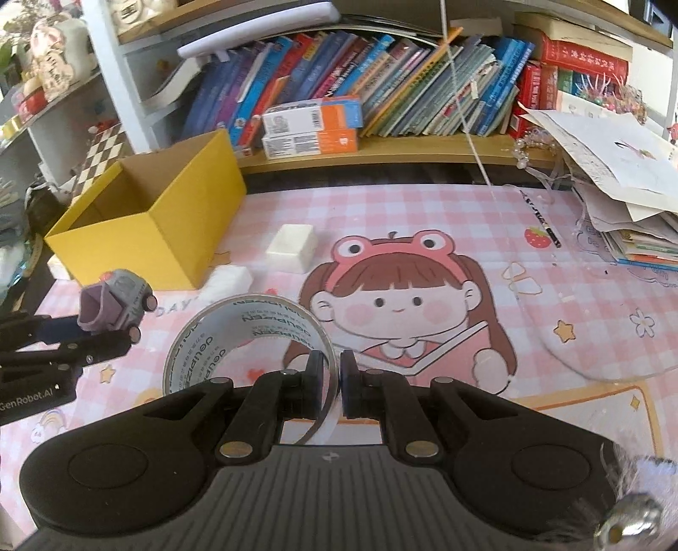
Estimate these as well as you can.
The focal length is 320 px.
**Tell me how wide the small pale eraser-like block at 290,251 is. Give it in centimeters.**
~5.0 cm

**Please give distance of the pencil at 547,228 from the small pale eraser-like block at 290,251. Give it in centimeters.**
~32.1 cm

**What's the distance to the pencil at 547,228 from the camera position in centimeters?**
~33.1 cm

